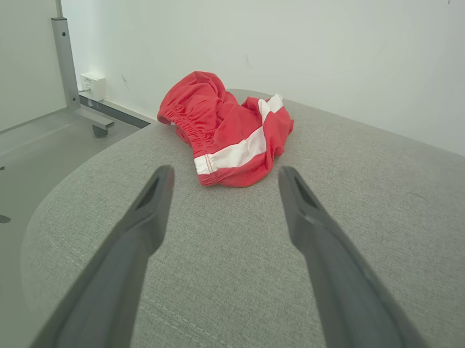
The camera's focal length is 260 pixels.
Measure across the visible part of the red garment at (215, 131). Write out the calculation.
Physical span ~ 17.5 cm
Opposite edges: (158, 113), (282, 153)
Span in the image = sqrt((282 - 158)**2 + (153 - 113)**2) = 130 px
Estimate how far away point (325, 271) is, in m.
0.068
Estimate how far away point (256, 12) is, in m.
0.673
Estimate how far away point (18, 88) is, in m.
0.747
